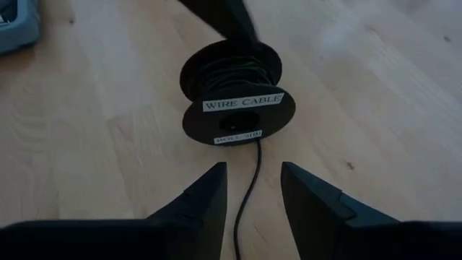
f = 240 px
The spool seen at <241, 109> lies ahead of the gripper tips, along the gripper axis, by 1.2in.
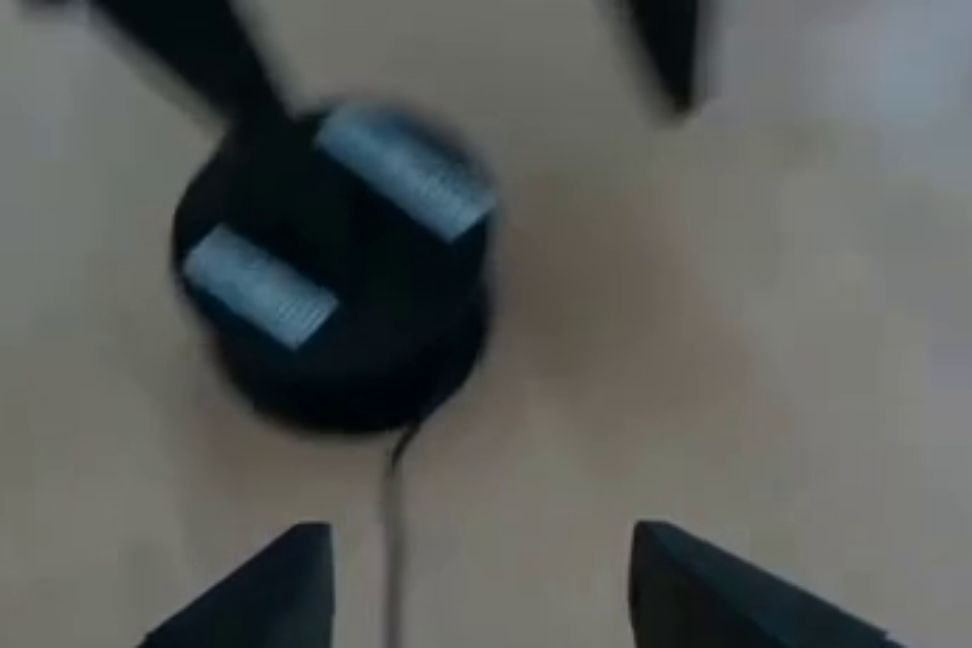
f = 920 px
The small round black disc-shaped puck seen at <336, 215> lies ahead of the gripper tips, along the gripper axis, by 3.2in.
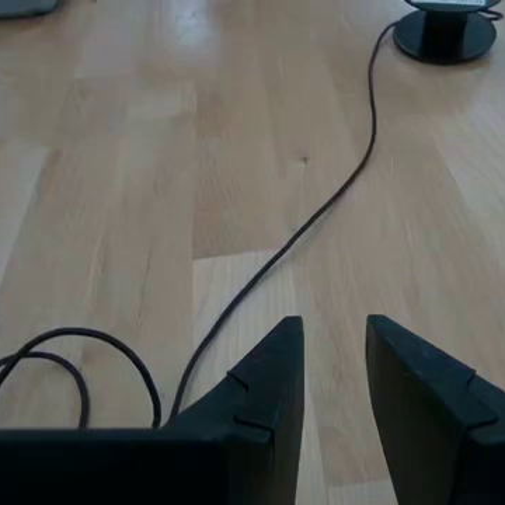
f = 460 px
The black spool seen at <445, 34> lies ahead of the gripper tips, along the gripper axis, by 9.7in.
